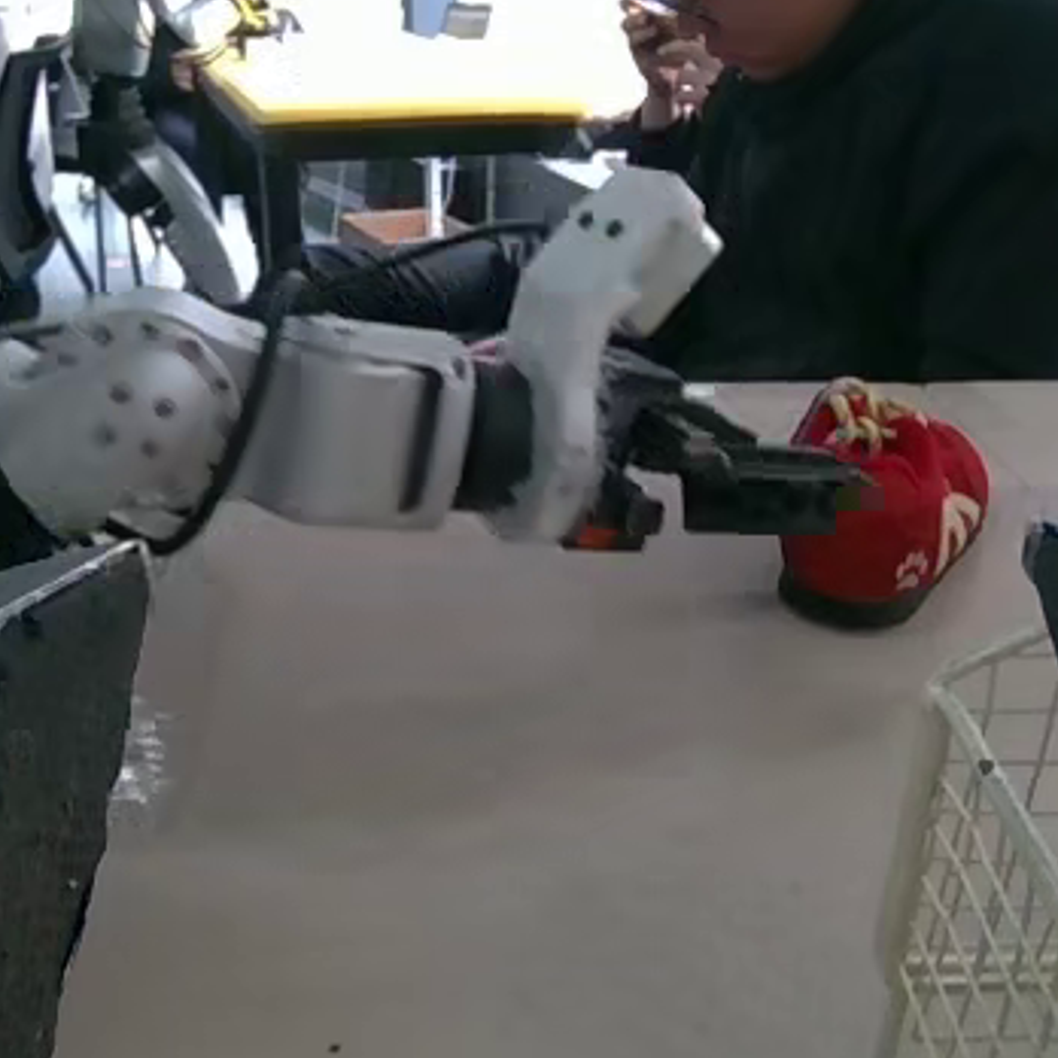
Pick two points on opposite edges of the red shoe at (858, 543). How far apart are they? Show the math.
Physical size ≈ 8.7 cm
Opposite edges: (822, 622), (918, 416)
Size in pixels = √((918 − 822)² + (622 − 416)²) = 227 px
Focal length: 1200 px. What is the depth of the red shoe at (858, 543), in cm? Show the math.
Depth = focal length × physical size / size in pixels = 1200 × 8.7 / 227 = 46.0 cm
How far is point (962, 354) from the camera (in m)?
0.779
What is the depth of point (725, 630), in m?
0.438
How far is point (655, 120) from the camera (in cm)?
121.6
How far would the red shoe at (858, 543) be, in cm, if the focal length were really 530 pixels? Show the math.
Depth = focal length × physical size / size in pixels = 530 × 8.7 / 227 = 20.3 cm
